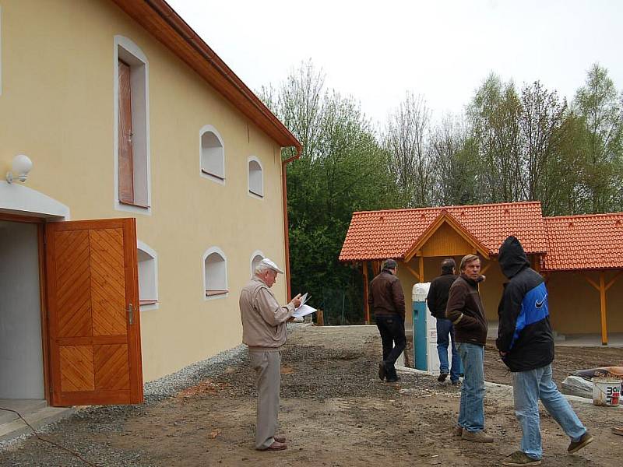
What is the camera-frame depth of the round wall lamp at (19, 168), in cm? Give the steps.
Opposite edges: (24, 154), (10, 183)
Actual span across the line of sight ≈ 30.5 cm
Span in the image = √((24 - 10)² + (183 - 154)²) = 32 px
Focal length ≈ 660 px
Depth = focal length × actual span / span in the image = 660 × 30.5 / 32 = 629.1 cm
